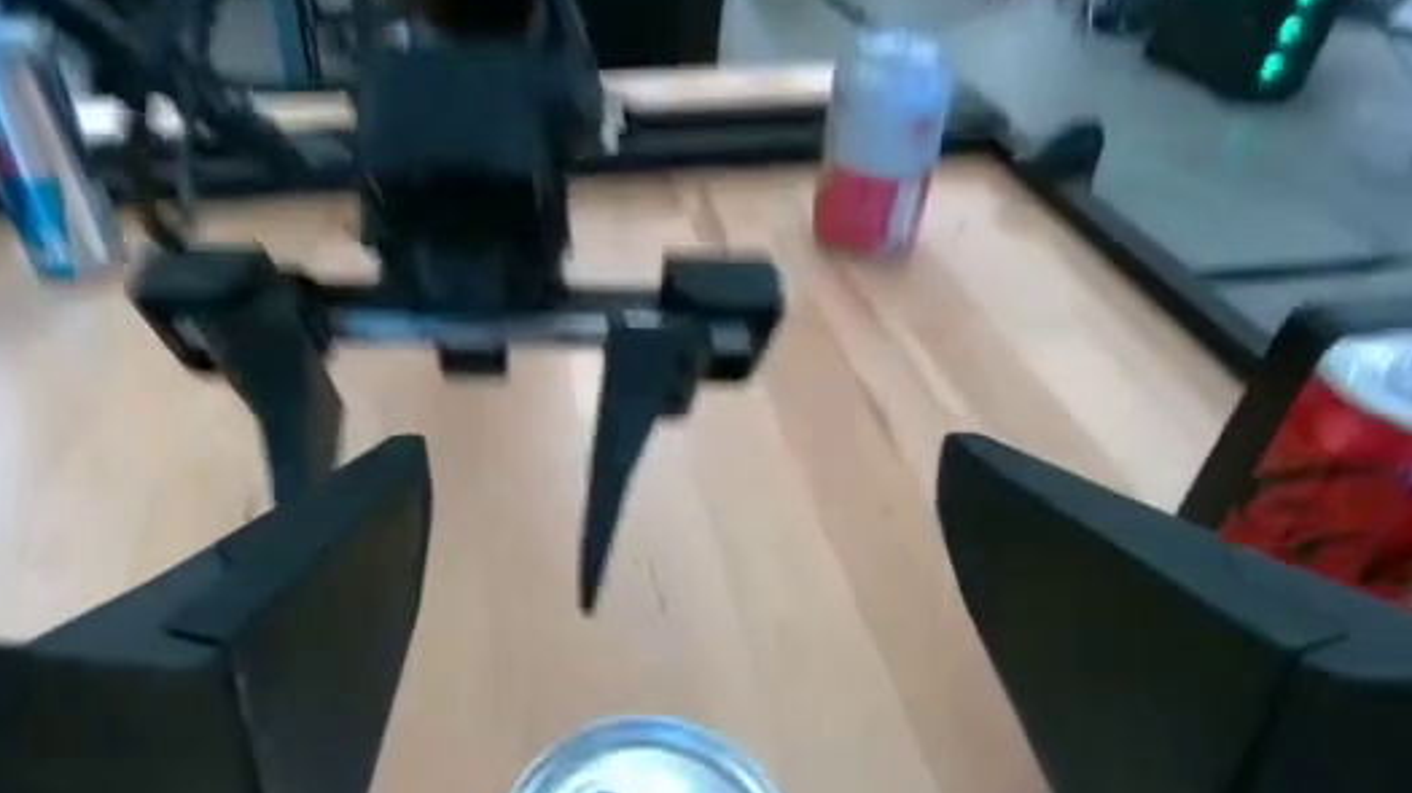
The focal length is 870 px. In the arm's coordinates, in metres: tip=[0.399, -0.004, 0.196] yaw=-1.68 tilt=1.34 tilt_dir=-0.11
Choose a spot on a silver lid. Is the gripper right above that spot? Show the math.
Silver lid: pixel (1389, 369)
Where the gripper would land: below the picture
Gap right in the picture ~ 0.217 m
Gap up in the picture ~ 0.120 m
Picture right, in the arm's axes = (cos(yaw), sin(yaw)) = (cos(-1.68), sin(-1.68)) = (-0.109, -0.994)
Picture up, in the arm's axes = (-sin(yaw), cos(yaw)) = (0.994, -0.109)
Move = gap right * picture right + gap up * picture up = 0.217 * (-0.109, -0.994) + 0.120 * (0.994, -0.109) = (0.096, -0.229) m
Goal = tip + move = (0.399, -0.004) + (0.096, -0.229) = (0.495, -0.233) m
Length of the move = sqrt(0.096**2 + (-0.229)**2) = 0.248 m
Lined up (within 0.02 m)? 0.248 >= 0.02, so no
